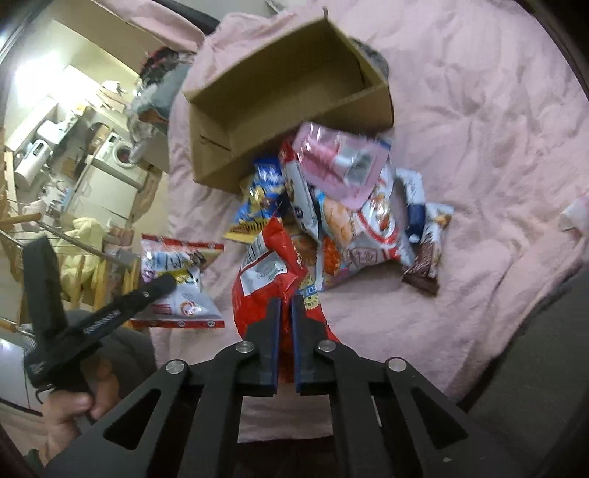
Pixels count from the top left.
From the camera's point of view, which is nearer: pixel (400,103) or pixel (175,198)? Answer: pixel (400,103)
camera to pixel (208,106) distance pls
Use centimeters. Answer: 35.0 centimeters
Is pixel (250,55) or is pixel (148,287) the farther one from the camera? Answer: pixel (250,55)
